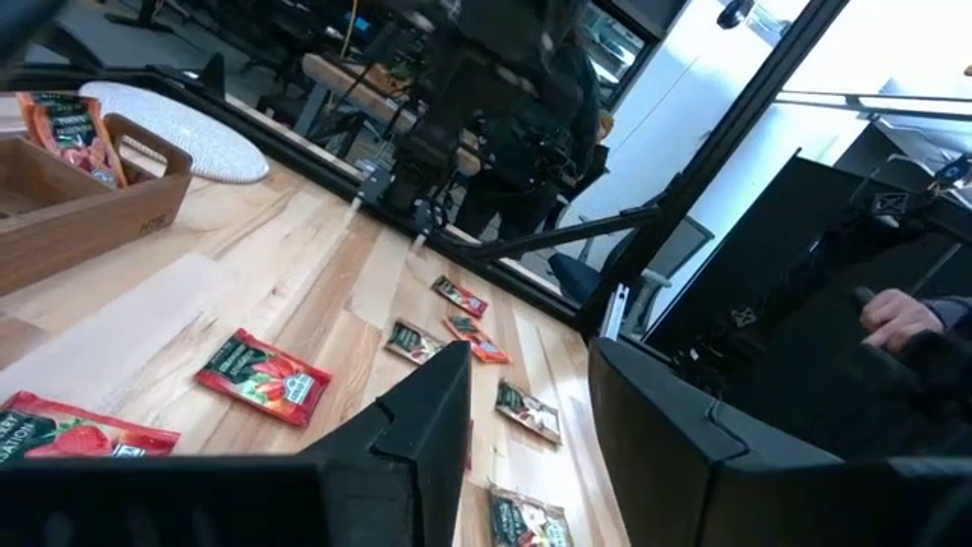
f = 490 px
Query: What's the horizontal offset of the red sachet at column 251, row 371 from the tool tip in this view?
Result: About 17.1 centimeters left, I think.
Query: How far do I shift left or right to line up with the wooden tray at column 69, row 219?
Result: About 26.3 centimeters left.
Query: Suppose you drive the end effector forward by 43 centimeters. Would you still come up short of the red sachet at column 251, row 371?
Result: No
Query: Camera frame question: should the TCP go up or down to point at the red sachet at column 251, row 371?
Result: Down in the wrist-cam view.
